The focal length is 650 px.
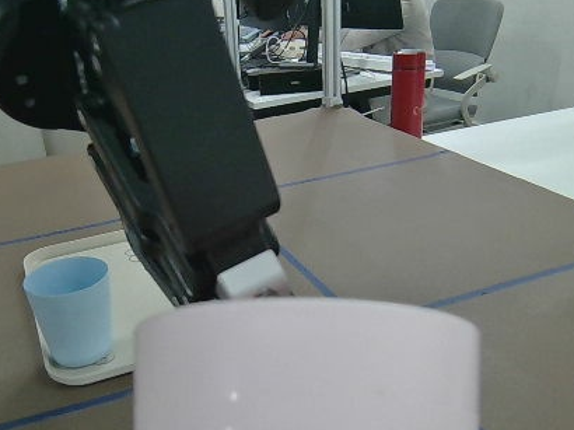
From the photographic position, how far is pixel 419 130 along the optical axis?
1.364 metres

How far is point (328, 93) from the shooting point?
142.9 cm

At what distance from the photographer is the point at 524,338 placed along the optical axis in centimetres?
60.1

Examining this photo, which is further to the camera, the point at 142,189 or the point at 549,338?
the point at 549,338

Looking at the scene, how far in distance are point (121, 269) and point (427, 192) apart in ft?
1.472

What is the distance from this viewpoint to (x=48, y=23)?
214 mm

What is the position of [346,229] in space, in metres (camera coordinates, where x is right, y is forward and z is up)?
(0.076, 0.846, -0.019)

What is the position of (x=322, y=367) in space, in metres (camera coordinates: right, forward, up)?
(0.006, 0.111, -0.026)

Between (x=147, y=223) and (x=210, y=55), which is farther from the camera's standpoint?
(x=147, y=223)

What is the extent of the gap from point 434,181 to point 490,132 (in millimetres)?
650

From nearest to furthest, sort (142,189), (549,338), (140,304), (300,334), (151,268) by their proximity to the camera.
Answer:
(300,334)
(142,189)
(151,268)
(549,338)
(140,304)

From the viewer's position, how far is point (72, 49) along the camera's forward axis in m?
0.225

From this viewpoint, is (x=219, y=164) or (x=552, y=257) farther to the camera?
(x=552, y=257)

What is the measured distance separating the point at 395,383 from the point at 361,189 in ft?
2.842

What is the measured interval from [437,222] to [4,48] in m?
0.701

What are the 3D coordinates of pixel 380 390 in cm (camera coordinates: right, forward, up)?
(1.6, 11.2, -3.0)

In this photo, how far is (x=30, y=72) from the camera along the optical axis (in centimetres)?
22.7

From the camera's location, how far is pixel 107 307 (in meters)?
0.586

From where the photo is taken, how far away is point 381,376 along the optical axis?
4.44 inches

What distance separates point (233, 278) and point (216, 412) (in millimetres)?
96

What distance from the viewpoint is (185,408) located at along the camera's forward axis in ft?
0.380

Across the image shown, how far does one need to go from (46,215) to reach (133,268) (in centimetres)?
25.7

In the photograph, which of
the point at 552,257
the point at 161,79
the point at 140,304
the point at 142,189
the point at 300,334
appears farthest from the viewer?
the point at 552,257
